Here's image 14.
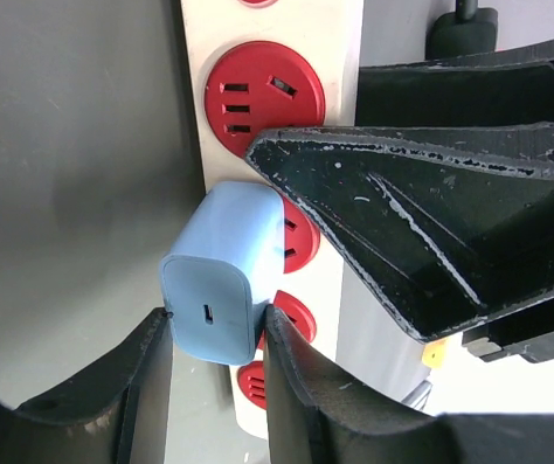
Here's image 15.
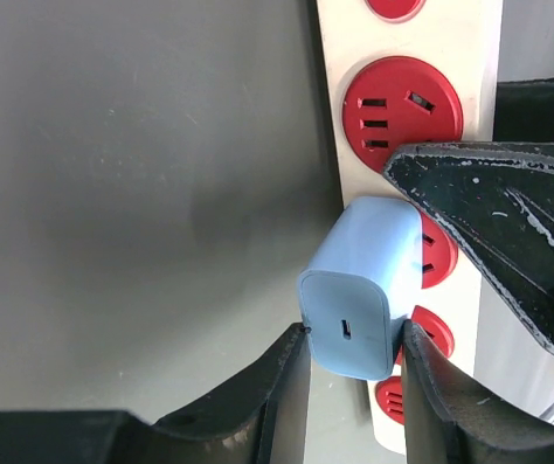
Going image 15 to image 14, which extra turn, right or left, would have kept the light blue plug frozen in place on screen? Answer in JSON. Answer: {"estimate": "left"}
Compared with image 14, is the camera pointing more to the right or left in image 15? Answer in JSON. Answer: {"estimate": "left"}
